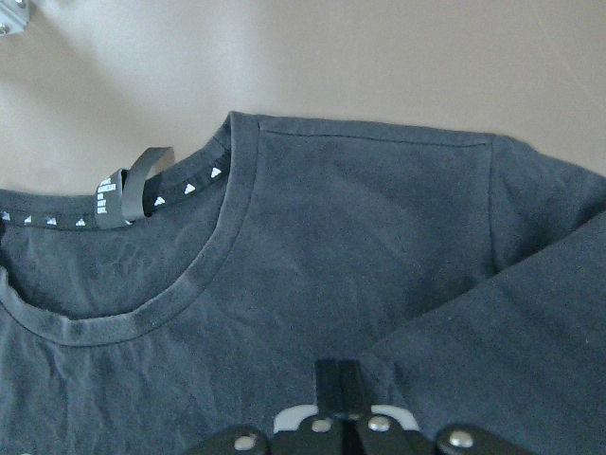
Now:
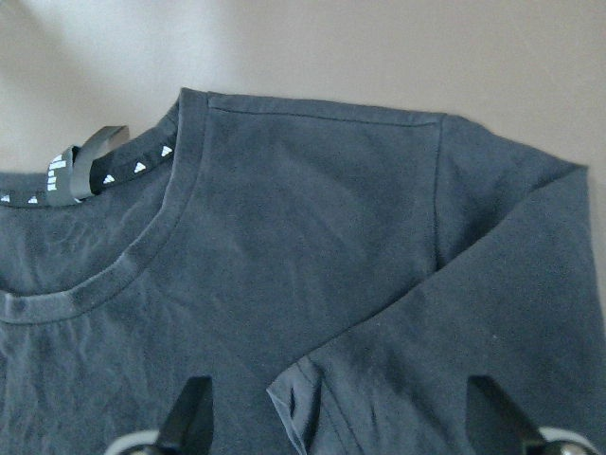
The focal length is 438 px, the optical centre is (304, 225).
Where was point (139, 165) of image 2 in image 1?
[189, 186]
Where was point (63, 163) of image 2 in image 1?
[113, 186]
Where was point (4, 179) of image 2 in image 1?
[48, 202]
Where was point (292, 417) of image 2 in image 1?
hidden
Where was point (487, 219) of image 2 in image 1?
[540, 235]
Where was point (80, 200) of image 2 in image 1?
[131, 222]
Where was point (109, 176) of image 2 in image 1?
[160, 198]
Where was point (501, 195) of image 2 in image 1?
[553, 212]
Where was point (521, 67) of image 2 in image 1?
[562, 87]
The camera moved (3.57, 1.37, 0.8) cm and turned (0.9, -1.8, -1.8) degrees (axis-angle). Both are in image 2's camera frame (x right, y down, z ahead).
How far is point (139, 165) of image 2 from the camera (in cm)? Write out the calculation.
Match in image 1: (189, 186)
Lens distortion: small
Without the rotation = (189, 186) rotated by (-0.9, 1.8, 1.8) degrees = (205, 190)
Shift in x = 205 - 139 = 66 px
Pixels from centre = 205 - 304 = -99 px
Depth = (focal length × move right - pixels from centre × move ahead) / shift = (438 × 3.57 - (-99) × 0.8) / 66 = (1563.66 - (-79.2)) / 66 = 1642.86 / 66 = 24.9 cm
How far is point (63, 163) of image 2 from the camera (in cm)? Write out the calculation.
Match in image 1: (113, 186)
Lens distortion: small
Without the rotation = (113, 186) rotated by (-0.9, 1.8, 1.8) degrees = (131, 188)
Shift in x = 131 - 63 = 68 px
Pixels from centre = 131 - 304 = -173 px
Depth = (focal length × move right - pixels from centre × move ahead) / shift = (438 × 3.57 - (-173) × 0.8) / 68 = (1563.66 - (-138.4)) / 68 = 1702.06 / 68 = 25.0 cm
